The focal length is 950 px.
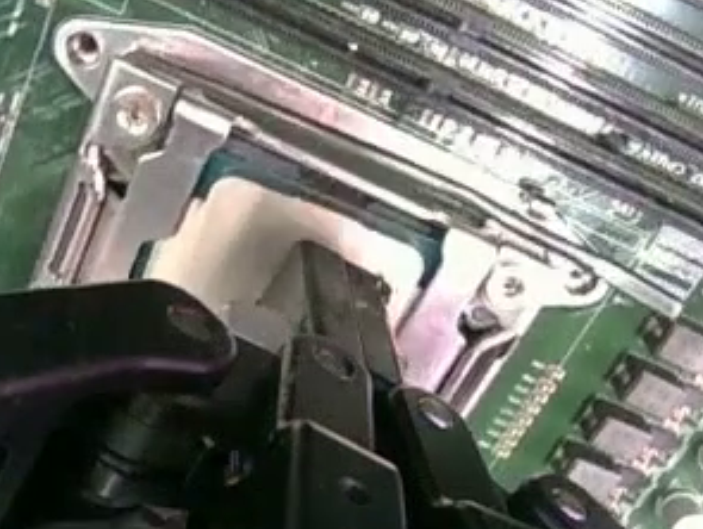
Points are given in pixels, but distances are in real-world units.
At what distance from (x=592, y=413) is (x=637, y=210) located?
0.132ft

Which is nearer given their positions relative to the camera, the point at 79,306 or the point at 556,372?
the point at 79,306

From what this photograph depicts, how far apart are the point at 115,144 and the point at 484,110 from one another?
0.201 feet

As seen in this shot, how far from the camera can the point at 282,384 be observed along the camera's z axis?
0.381ft

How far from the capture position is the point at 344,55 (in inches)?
6.16

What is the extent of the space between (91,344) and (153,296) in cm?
1.9

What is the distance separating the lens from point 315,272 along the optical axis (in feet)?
0.518

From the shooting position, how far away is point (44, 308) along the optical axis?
10.4cm

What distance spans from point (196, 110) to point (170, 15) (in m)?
0.016

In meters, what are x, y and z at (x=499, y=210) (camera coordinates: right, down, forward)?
(0.025, -0.009, 0.167)

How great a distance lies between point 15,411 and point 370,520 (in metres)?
0.036

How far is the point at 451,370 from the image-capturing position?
0.581ft

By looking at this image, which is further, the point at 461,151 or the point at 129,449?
the point at 461,151

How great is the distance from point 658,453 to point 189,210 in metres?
0.102

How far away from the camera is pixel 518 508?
0.122 m

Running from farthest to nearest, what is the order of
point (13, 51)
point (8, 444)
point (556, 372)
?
point (556, 372) > point (13, 51) > point (8, 444)

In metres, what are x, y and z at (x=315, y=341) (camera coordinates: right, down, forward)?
(-0.005, 0.011, 0.130)

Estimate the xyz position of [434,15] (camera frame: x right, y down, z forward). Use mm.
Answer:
(13, -39, 154)

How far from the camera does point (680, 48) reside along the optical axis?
0.157 meters

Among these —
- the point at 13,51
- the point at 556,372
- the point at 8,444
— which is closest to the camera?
the point at 8,444

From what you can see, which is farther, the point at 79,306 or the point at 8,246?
the point at 8,246

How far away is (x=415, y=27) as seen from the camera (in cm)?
15.5

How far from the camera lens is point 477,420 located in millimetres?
185
